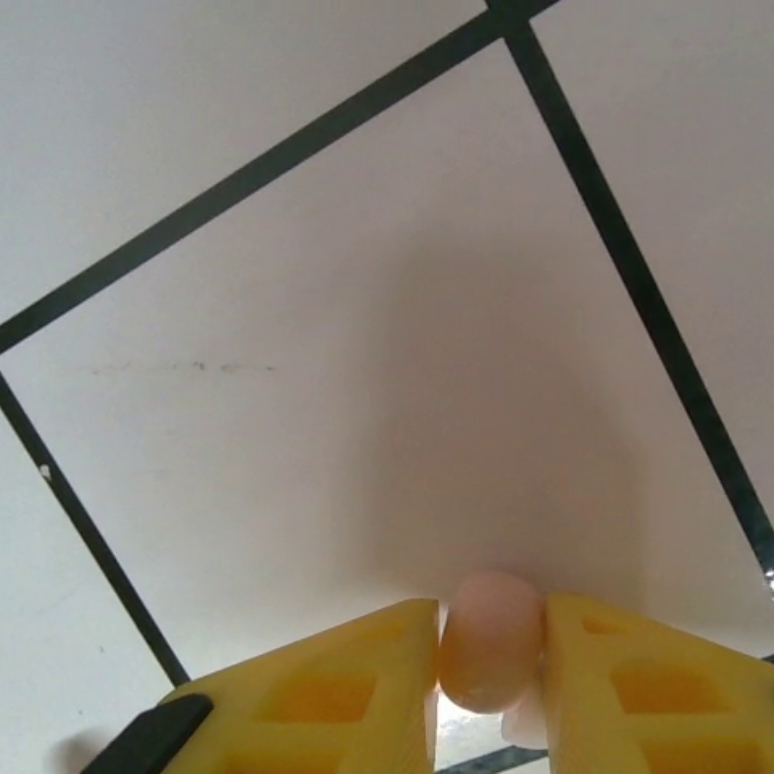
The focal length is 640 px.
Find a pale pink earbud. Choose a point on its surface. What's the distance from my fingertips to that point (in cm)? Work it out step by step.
Where the fingertips would meet: pixel (492, 628), depth: about 9.3 cm
Pale pink earbud: pixel (491, 637), depth: about 8.6 cm
Forward = object depth - fingertip depth = 8.6 - 9.3 = -0.7 cm
Right of the fingertips: about 0.0 cm
Down from the fingertips: about -0.1 cm
Straight-line distance = sqrt(forward^2 + right^2 + down^2) = sqrt((-0.7)^2 + 0.0^2 + (-0.1)^2) = 0.7 cm
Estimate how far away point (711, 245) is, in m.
0.085
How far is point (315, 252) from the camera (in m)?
0.093
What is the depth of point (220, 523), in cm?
10.4
